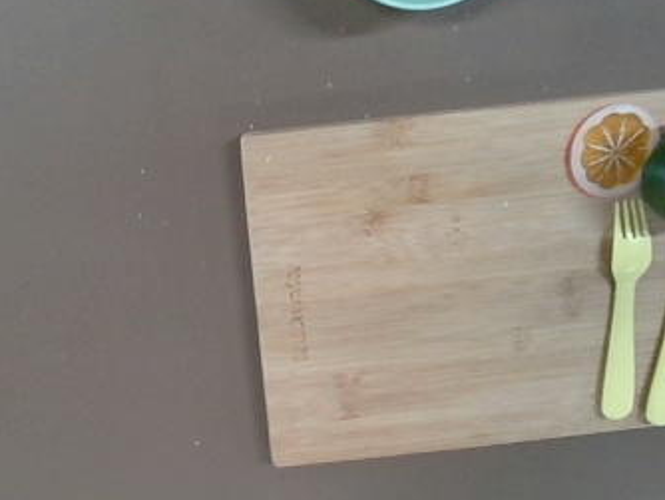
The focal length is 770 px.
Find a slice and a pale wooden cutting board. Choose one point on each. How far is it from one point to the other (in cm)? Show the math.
Slice: at (612, 144), depth ≈ 47.8 cm
Pale wooden cutting board: at (431, 255), depth ≈ 50.6 cm
Offset across the image ≈ 12.6 cm
Depth offset = 50.6 − 47.8 = 2.8 cm
Straight-line distance = √(offset across the image² + depth offset²) = √(12.6² + 2.8²) = 12.9 cm
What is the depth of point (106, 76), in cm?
47.6
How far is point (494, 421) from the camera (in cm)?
55.2
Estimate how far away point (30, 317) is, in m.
0.53
